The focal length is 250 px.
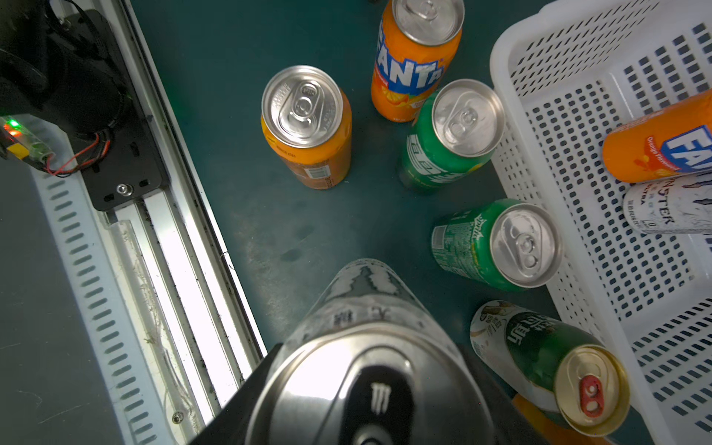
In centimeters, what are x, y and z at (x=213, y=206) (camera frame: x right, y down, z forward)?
(-16.5, -1.1, 27.7)

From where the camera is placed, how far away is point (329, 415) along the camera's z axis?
55 mm

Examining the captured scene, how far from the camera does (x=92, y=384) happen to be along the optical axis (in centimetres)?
24.6

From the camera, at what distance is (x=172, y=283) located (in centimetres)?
26.7

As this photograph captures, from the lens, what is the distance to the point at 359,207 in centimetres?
28.9

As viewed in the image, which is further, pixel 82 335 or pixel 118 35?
pixel 118 35

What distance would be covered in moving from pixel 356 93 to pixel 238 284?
24.5cm

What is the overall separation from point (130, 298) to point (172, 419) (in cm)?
11.8

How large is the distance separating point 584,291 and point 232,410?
24.2 centimetres

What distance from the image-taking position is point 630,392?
0.18 metres

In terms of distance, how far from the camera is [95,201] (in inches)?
10.07

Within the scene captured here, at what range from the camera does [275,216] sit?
0.28 m

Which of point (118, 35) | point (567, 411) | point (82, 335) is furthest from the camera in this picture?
point (118, 35)

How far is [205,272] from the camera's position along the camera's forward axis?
0.876 feet

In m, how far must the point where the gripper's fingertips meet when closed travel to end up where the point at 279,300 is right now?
0.20

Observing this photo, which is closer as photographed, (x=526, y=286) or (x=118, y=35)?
(x=526, y=286)

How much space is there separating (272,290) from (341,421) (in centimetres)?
23.9

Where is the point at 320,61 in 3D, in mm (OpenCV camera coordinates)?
(-51, -176, 302)

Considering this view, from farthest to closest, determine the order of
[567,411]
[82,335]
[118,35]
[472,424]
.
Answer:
[118,35] > [82,335] > [567,411] > [472,424]

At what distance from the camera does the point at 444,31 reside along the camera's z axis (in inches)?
7.40

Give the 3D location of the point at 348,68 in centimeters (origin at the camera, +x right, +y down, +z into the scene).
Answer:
(-1.7, -17.0, 30.4)

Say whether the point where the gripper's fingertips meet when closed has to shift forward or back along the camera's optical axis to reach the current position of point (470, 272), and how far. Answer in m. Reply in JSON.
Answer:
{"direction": "forward", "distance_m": 0.109}

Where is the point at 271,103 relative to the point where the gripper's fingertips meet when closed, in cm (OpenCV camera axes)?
(-6.5, -12.5, 7.9)

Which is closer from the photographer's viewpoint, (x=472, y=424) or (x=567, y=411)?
(x=472, y=424)

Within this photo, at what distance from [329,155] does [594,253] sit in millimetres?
336

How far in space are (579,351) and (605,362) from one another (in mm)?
21

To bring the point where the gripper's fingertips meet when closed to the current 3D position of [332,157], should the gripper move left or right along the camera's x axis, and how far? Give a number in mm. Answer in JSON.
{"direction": "left", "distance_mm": 23}
